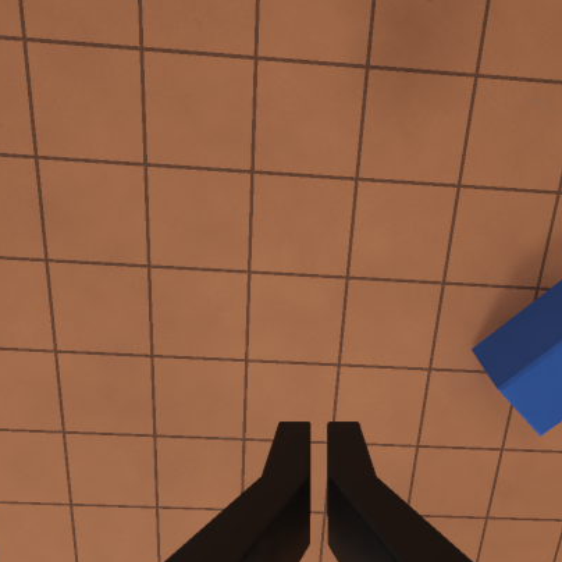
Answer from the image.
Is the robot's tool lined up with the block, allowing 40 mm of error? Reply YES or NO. NO
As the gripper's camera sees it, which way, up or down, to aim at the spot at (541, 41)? Up
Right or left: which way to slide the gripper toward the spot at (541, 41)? Right
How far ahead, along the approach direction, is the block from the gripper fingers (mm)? 41 mm
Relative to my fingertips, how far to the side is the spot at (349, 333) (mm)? Right by 10 mm
